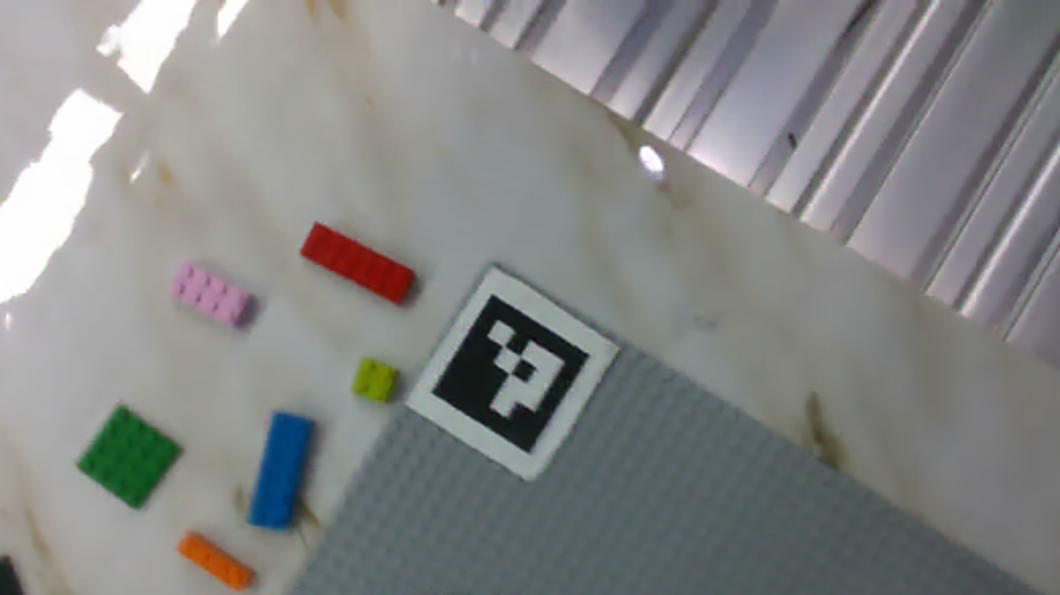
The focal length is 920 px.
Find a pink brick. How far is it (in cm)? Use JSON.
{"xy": [202, 292], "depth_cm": 39.4}
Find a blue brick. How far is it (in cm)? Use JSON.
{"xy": [288, 430], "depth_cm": 39.2}
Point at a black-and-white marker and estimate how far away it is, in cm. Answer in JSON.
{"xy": [506, 386], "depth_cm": 39.7}
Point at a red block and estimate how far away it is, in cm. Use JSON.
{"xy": [329, 251], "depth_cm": 39.5}
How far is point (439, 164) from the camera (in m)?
0.405
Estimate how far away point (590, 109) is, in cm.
40.6
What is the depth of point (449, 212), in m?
0.404
